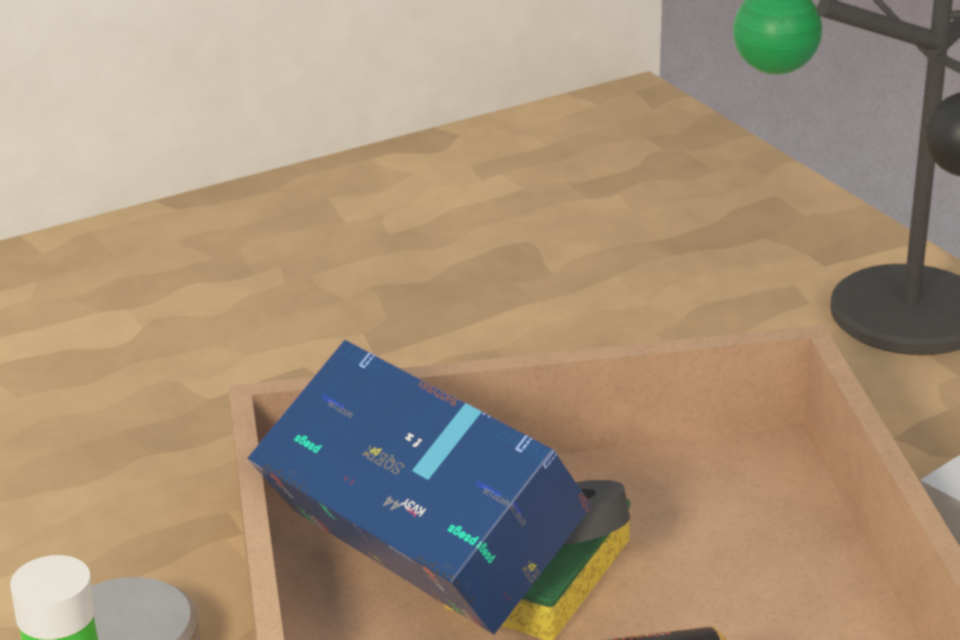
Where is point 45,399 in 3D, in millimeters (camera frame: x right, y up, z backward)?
(-309, -56, -1451)

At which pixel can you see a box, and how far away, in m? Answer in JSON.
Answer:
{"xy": [422, 484], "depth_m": 1.162}

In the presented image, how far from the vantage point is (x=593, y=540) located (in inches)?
48.83

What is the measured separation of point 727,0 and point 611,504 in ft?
9.12

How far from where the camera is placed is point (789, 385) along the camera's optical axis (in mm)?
1380

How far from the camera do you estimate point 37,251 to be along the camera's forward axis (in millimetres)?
1641

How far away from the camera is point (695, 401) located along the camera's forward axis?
4.507 feet

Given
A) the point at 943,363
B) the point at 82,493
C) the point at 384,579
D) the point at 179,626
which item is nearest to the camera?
the point at 179,626

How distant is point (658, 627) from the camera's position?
1218 mm

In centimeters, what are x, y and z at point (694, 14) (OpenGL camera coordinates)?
(39.9, 56.9, -380.5)

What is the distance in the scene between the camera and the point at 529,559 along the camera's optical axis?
116.2 cm

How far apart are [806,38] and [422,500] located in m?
0.55

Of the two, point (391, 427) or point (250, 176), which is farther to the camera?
point (250, 176)

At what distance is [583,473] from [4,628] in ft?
1.27

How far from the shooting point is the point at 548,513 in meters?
1.16

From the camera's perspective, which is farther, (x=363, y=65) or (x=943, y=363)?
(x=363, y=65)

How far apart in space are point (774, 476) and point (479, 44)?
0.61 m

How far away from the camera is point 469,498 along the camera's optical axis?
114.3 cm
